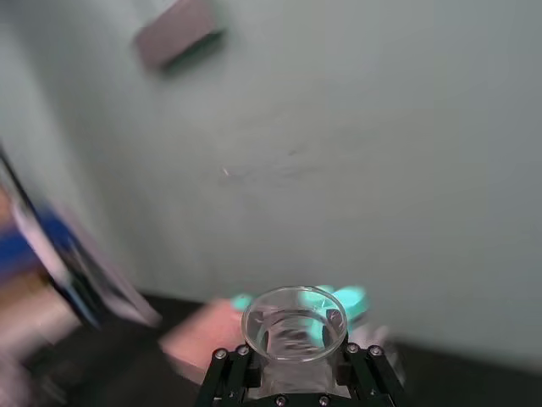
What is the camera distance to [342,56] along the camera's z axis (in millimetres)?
592

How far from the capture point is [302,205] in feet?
2.573

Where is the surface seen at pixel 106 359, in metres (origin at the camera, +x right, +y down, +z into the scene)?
(-0.290, 0.275, 0.583)

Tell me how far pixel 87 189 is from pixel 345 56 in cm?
123.6

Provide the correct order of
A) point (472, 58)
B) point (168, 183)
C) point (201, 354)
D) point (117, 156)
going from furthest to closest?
point (117, 156) > point (168, 183) > point (472, 58) > point (201, 354)

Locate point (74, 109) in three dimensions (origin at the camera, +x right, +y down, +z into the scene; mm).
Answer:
(-702, -339, 1187)

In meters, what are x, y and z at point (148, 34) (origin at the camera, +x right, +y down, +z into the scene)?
(-0.288, -0.401, 0.781)

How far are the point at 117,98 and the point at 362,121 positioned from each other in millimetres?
771

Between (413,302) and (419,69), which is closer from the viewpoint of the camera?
(419,69)

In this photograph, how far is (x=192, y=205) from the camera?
1031 millimetres

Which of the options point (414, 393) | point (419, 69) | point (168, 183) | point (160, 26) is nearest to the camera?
point (414, 393)

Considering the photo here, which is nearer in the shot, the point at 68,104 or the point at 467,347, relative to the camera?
the point at 467,347

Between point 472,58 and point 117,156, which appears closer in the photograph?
point 472,58

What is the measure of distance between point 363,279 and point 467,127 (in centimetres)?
39.7

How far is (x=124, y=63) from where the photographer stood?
0.927 meters

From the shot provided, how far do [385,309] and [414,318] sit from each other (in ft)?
0.211

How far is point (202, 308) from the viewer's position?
25.39 inches

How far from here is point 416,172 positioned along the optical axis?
0.605 meters

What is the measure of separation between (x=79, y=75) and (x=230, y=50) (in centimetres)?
65.6

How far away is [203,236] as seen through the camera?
3.499ft

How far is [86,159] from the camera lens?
1.298m

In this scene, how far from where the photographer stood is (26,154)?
1.620 m

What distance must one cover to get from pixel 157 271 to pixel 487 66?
4.208ft
